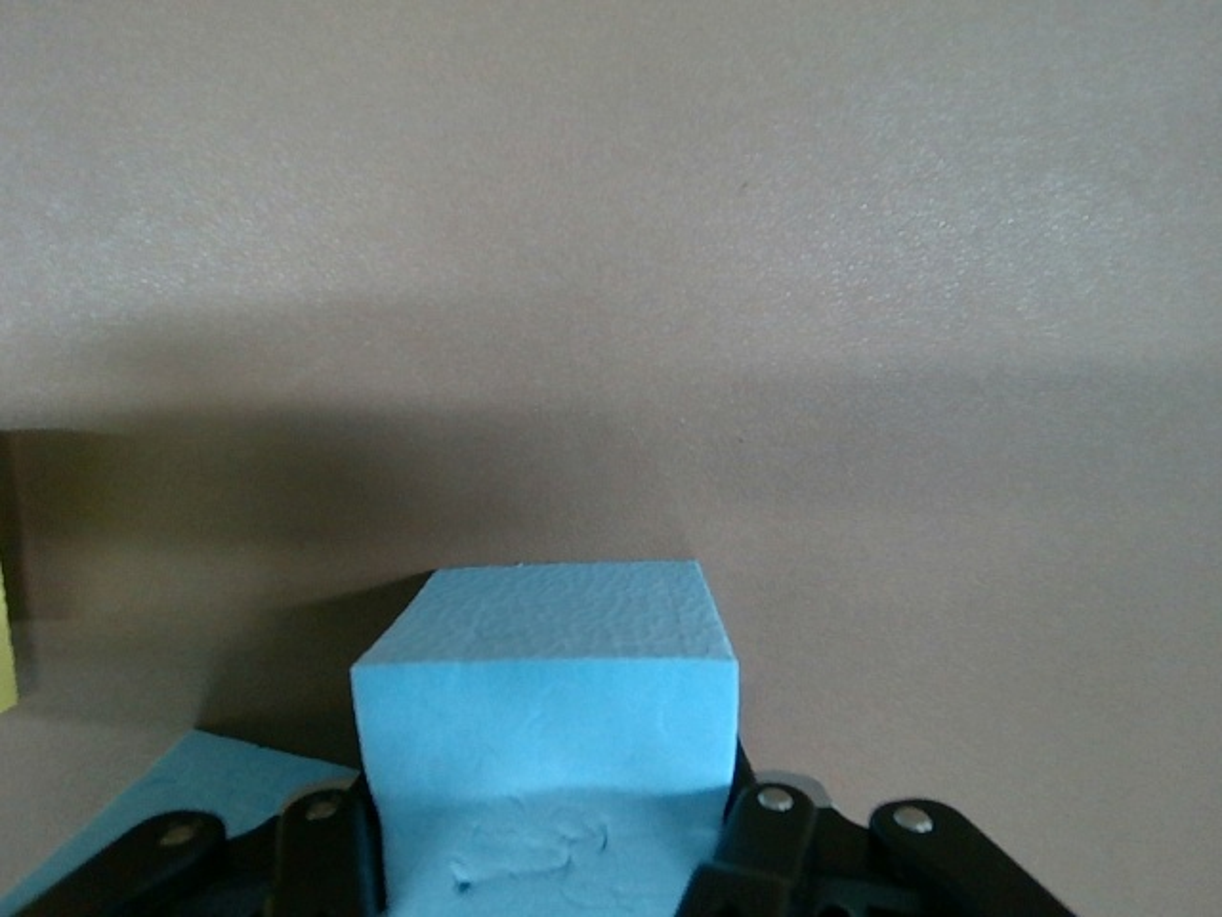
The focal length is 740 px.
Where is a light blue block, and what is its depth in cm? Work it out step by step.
Position in the image: (548, 707)
Endpoints: (361, 739), (736, 739)
Span in pixels = 736 - 361 = 375 px
True span: about 5.5 cm
Depth = focal length * true span / span in pixels = 740 * 5.5 / 375 = 10.9 cm
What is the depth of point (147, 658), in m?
0.170
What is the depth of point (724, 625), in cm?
17.0
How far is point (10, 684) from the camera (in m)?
0.168
